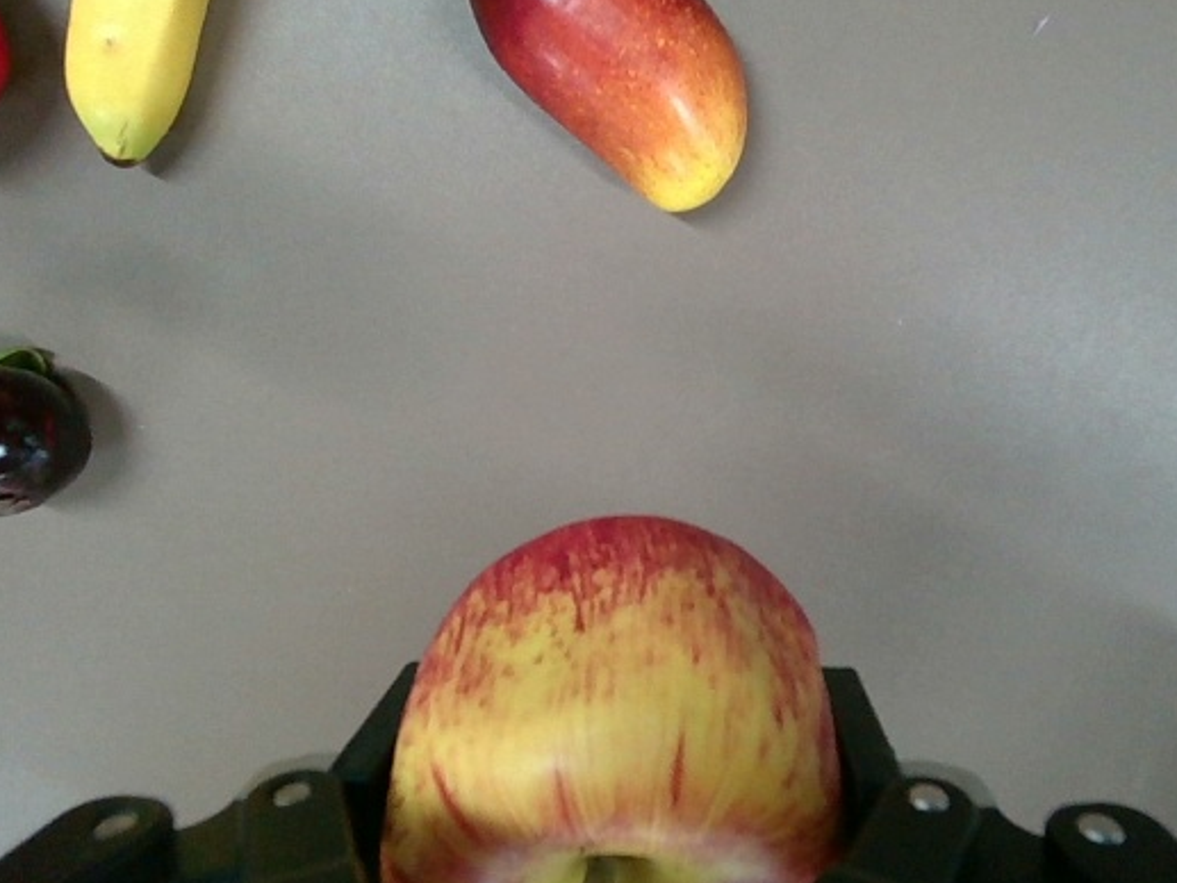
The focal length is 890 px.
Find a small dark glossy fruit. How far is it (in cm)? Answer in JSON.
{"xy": [7, 435], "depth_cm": 31.8}
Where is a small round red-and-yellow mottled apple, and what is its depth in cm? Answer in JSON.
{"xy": [613, 733], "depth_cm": 10.8}
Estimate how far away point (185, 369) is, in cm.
35.7
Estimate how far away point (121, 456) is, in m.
0.365
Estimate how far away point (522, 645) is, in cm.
11.8
